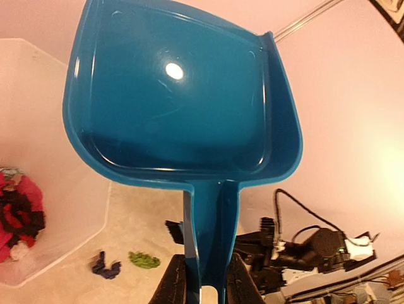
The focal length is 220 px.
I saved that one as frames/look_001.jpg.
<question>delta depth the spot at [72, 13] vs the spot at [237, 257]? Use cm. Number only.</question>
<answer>24.3</answer>
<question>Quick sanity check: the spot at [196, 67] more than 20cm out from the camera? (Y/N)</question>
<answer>N</answer>
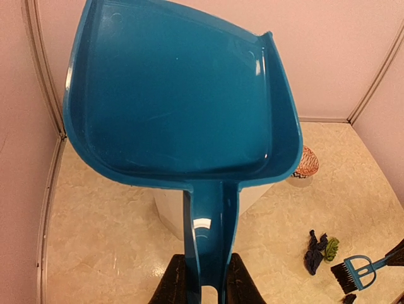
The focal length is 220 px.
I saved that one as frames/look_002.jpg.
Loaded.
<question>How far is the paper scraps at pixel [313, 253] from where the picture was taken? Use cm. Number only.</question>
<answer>44.4</answer>
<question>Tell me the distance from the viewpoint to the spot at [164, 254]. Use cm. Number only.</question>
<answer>41.8</answer>
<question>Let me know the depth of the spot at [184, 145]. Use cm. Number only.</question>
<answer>10.3</answer>
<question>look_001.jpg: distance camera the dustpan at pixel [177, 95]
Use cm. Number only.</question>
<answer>10.6</answer>
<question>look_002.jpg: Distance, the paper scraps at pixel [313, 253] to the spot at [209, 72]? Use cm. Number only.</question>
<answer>50.3</answer>
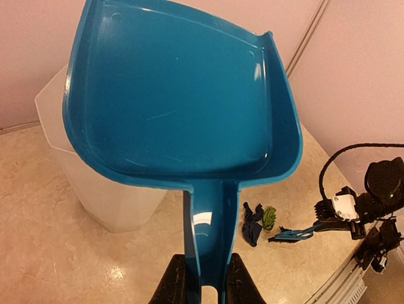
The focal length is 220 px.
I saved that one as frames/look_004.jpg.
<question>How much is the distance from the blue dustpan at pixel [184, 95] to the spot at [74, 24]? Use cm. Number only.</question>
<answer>48.9</answer>
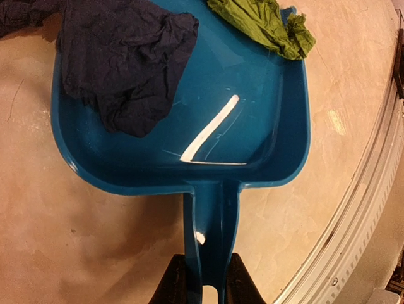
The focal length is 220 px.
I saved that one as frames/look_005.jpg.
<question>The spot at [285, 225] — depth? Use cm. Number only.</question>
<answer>14.0</answer>
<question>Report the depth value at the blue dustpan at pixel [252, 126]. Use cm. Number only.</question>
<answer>11.6</answer>
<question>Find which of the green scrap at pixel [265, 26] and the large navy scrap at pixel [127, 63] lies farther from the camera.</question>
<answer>green scrap</answer>
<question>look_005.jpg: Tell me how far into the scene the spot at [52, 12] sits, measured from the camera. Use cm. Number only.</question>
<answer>6.2</answer>
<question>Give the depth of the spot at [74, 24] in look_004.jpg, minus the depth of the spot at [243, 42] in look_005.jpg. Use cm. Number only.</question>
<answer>29.2</answer>
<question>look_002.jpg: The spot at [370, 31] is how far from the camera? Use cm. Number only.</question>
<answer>54.1</answer>
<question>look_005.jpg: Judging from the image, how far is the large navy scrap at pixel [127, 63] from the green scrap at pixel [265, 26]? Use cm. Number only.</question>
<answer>7.6</answer>
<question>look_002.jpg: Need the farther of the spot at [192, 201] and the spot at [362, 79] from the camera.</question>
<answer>spot at [362, 79]</answer>
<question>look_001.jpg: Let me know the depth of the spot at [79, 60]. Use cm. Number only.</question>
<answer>7.5</answer>
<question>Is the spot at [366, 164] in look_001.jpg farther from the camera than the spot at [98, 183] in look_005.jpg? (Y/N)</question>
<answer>Y</answer>
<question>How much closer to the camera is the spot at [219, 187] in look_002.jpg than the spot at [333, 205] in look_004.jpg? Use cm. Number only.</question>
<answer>22.5</answer>
